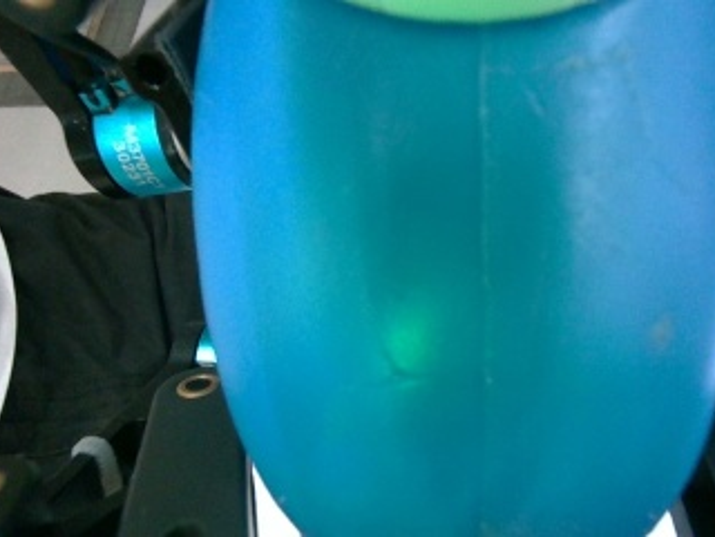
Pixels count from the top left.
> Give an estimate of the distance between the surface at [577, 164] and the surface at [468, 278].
Somewhere around 15 mm.
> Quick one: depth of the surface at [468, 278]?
48 mm or so.
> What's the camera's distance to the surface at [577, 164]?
45 mm from the camera.
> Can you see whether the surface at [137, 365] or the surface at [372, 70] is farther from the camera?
That would be the surface at [137, 365].
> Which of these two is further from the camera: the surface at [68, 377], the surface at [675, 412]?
The surface at [68, 377] is the more distant one.
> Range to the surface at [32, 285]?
Looks like 347 mm.
